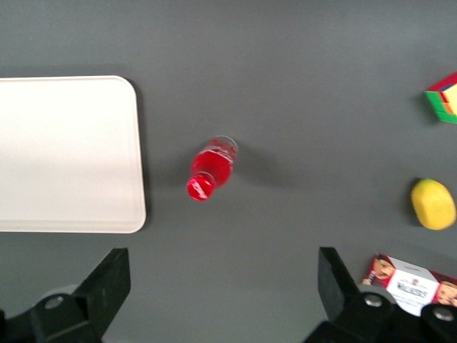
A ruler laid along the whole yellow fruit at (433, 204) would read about 8.1 centimetres.
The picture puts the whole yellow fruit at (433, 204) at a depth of 48.2 centimetres.
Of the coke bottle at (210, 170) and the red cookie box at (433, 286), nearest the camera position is the coke bottle.
